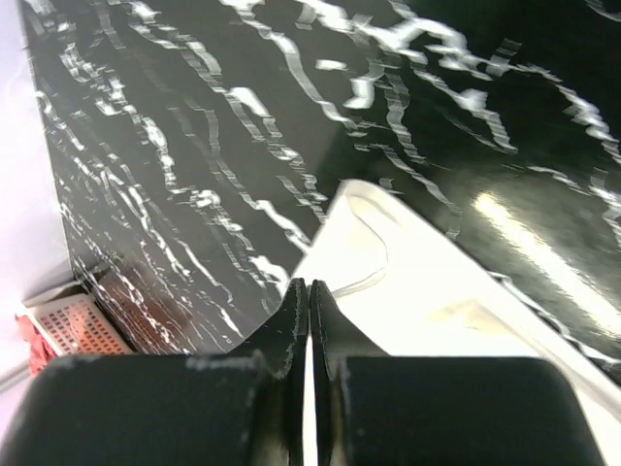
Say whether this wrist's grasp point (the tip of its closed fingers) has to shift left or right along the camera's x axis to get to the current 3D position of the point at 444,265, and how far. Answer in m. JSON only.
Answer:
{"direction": "right", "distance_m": 0.067}

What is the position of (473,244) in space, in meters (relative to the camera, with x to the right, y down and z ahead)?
(0.073, 0.003, 0.174)

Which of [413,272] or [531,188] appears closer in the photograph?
[531,188]

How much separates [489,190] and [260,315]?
23.5cm

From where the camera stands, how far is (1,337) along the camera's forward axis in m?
0.76

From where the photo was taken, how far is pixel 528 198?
14.9 centimetres

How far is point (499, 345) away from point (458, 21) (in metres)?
0.15

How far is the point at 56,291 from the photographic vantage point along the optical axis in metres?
0.74

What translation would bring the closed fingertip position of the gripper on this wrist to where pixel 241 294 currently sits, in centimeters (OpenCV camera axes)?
(-6.4, 3.2, 19.4)

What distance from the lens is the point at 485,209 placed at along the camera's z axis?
0.16m

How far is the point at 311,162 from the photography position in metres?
0.21

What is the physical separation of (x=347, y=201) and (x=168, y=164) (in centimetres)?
18.1

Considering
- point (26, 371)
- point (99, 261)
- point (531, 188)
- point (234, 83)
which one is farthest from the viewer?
point (26, 371)

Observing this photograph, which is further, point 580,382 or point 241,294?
point 241,294

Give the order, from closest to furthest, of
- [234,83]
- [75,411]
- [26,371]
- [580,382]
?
1. [75,411]
2. [580,382]
3. [234,83]
4. [26,371]

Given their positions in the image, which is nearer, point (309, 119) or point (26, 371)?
point (309, 119)

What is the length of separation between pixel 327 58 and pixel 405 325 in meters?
0.15

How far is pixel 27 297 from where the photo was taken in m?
0.72

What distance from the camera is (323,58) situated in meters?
0.18

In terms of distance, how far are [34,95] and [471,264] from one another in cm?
50.2

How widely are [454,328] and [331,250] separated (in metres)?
0.08

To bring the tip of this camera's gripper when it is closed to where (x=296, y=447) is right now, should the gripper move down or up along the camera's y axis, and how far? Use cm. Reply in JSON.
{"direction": "down", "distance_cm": 1.9}

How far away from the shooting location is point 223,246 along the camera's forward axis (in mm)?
321

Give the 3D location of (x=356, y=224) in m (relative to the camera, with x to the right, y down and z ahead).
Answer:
(0.024, -0.007, 0.213)

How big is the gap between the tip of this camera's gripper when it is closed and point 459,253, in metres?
0.08

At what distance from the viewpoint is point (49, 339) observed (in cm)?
67.2

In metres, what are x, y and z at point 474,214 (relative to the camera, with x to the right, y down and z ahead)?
(0.070, -0.010, 0.166)
